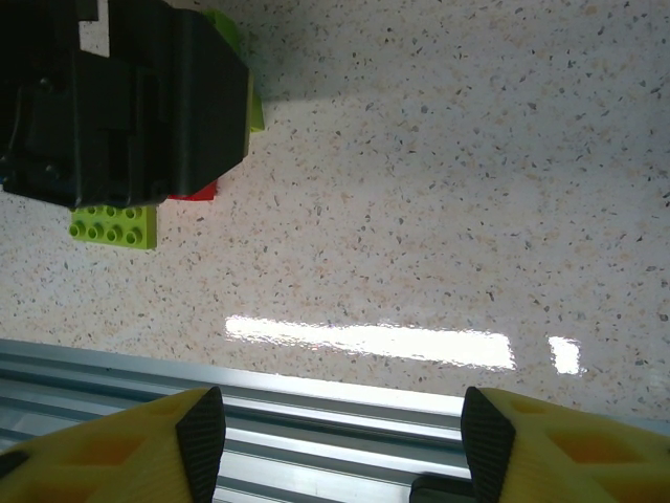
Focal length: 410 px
(1) The gripper should point straight at the metal rail at (306, 439). How far must it move in each in-plane direction? Report lengths in inches.
Solution: 0.8 inches to the left, 5.8 inches down
(2) lateral delta fingertips to the small green brick at (129, 227)
Report lengths in inches.
Solution: 5.4 inches to the left
(3) if the hand moves 15 inches straight ahead, does it still fall short of the small green brick at (129, 227)
Solution: no
